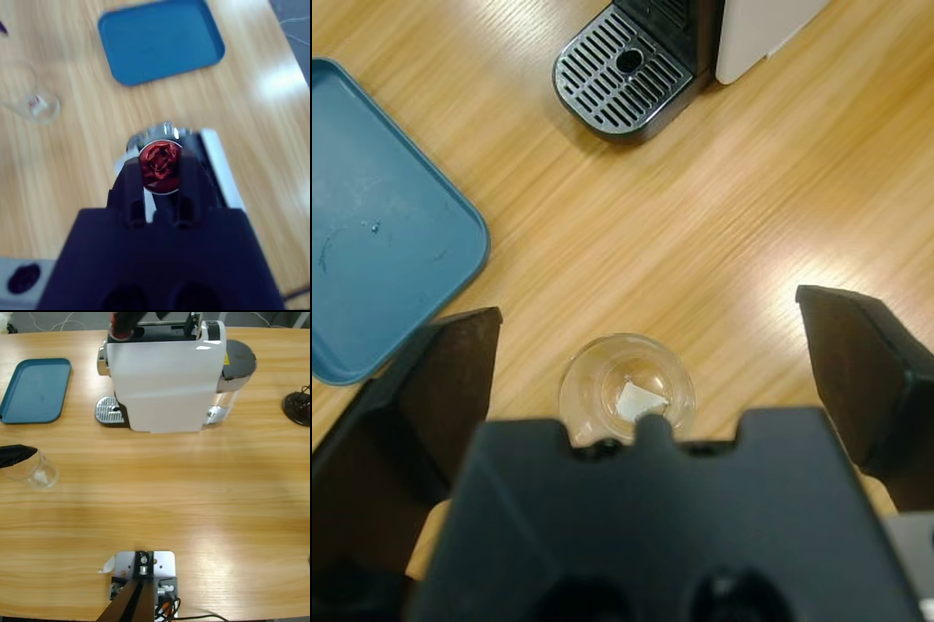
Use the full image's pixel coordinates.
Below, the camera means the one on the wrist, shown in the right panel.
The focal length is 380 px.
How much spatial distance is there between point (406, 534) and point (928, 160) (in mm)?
355

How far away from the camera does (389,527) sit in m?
0.08

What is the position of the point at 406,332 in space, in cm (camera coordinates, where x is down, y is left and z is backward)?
(1.6, 15.6, -29.0)

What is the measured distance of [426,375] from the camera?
0.09 meters

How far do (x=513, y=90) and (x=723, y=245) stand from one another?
20.0 cm

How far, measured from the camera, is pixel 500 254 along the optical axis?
294 mm

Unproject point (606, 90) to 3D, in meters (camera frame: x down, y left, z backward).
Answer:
(-0.150, 0.011, -0.274)

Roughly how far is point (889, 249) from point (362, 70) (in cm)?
42.7

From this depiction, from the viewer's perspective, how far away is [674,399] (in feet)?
0.86

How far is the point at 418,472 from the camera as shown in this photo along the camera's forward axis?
0.08m

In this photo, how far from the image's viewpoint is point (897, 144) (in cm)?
26.8

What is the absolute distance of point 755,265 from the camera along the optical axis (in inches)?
10.61

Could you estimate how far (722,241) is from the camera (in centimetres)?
27.5

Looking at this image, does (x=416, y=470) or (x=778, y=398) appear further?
(x=778, y=398)

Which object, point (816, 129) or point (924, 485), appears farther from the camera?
point (816, 129)

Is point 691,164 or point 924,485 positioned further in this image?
point 691,164
